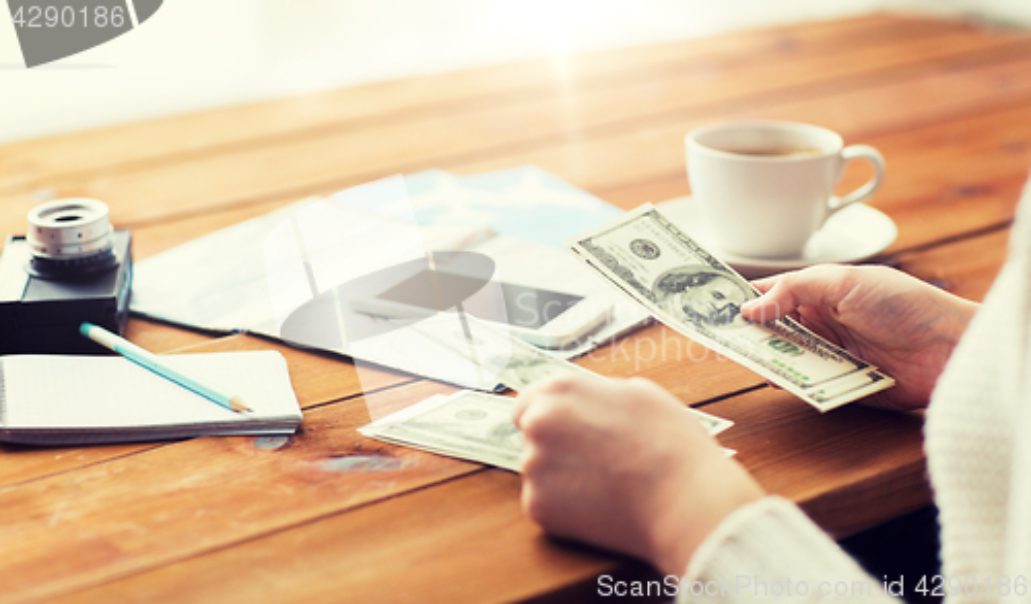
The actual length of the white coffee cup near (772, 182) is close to 4.3 in.
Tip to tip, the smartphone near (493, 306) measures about 5.3 in.
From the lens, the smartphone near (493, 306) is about 29.7 in away.
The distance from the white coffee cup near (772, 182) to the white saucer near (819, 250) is 2.2 in.
